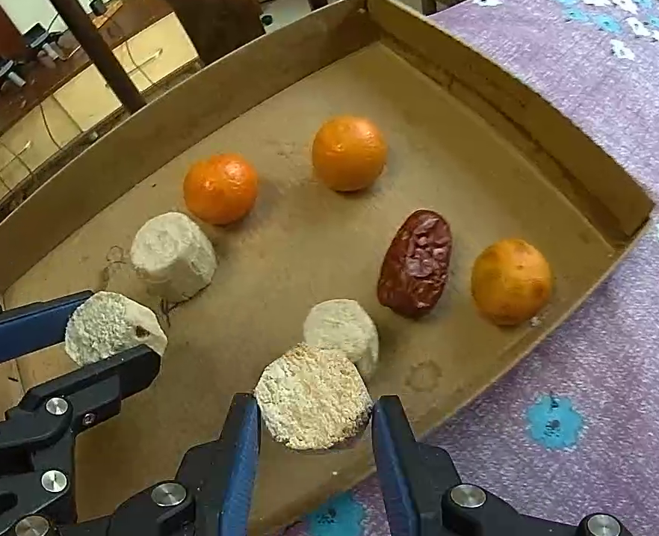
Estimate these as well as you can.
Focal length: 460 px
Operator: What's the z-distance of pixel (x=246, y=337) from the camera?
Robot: 0.197 meters
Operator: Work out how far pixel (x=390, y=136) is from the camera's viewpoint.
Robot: 0.234 meters
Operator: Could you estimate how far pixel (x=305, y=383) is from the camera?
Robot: 0.118 meters
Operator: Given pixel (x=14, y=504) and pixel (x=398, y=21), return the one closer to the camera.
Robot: pixel (x=14, y=504)
